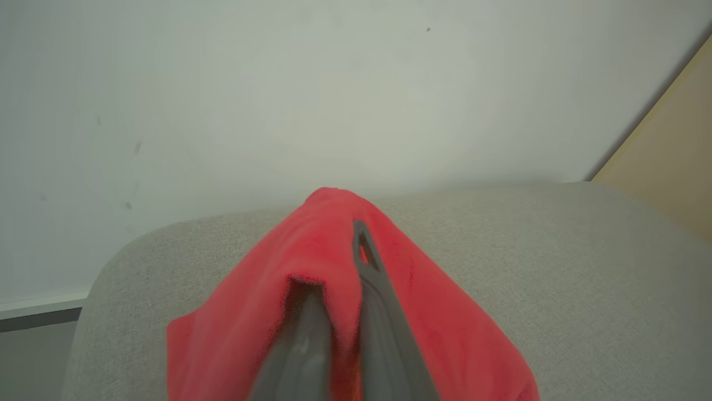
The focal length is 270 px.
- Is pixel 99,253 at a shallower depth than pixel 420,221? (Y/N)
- N
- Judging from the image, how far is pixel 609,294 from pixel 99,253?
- approx. 26.4in
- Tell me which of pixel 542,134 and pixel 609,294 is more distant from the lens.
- pixel 542,134
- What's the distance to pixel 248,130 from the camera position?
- approx. 13.6in
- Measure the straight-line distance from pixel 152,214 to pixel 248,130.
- approx. 7.6in
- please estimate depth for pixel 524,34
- approx. 14.5in
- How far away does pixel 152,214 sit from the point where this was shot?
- approx. 15.0in
